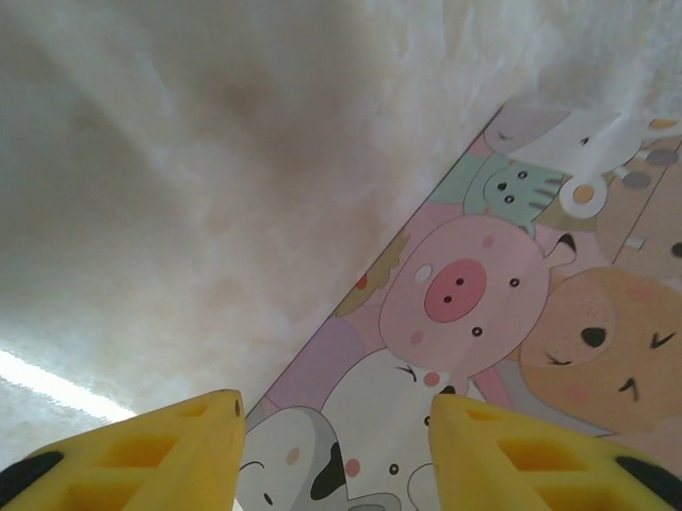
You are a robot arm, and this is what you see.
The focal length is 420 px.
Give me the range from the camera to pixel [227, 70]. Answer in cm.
Around 11.4 centimetres.

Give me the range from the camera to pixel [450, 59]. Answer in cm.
Around 16.9 centimetres.

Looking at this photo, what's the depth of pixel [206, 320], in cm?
Around 13.9 centimetres.

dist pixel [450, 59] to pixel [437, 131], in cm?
Around 2.9 centimetres.

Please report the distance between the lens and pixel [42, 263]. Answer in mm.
Around 102 millimetres.

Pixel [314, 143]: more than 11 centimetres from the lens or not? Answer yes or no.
Yes.

